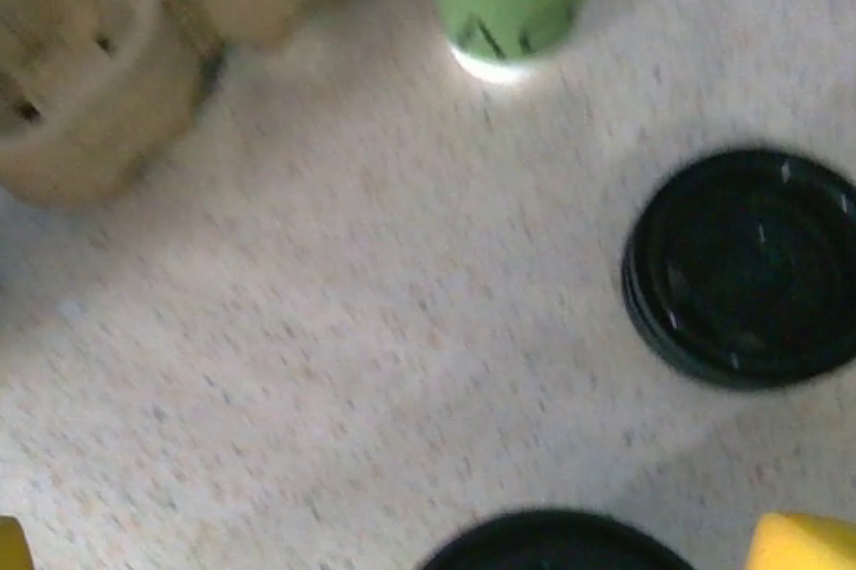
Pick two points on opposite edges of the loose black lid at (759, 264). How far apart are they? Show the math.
True size ≈ 8.8 cm
Opposite edges: (745, 147), (774, 385)
Size in pixels = √((774 - 745)² + (385 - 147)²) = 240 px
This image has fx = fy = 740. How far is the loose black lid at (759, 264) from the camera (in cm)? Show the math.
Depth = focal length × true size / size in pixels = 740 × 8.8 / 240 = 27.1 cm
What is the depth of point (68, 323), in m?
0.34
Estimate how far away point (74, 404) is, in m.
0.33
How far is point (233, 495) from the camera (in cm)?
30.4
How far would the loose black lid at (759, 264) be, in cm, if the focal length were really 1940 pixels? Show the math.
Depth = focal length × true size / size in pixels = 1940 × 8.8 / 240 = 71.1 cm
